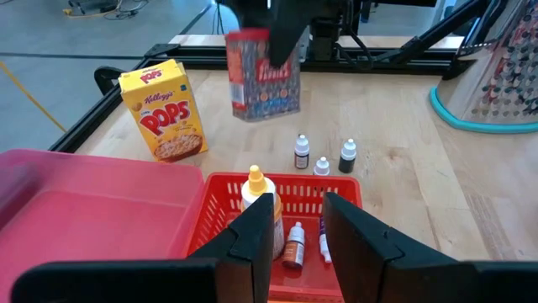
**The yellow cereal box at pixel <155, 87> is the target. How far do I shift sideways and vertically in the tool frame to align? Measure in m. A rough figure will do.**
The sideways and vertical offset from the gripper's axis to the yellow cereal box at pixel <155, 87> is 0.14 meters to the left and 0.02 meters up.

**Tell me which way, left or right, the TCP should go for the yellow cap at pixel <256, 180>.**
Pretty sure it's left.

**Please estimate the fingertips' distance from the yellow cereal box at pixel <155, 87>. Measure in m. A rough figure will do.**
The yellow cereal box at pixel <155, 87> is 0.25 meters away.

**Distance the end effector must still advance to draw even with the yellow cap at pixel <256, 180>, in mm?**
Approx. 91 millimeters.

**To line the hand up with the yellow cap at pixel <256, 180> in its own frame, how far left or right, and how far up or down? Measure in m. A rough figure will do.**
The alignment correction needed for the yellow cap at pixel <256, 180> in the end effector's frame is 0.02 meters to the left and 0.03 meters down.

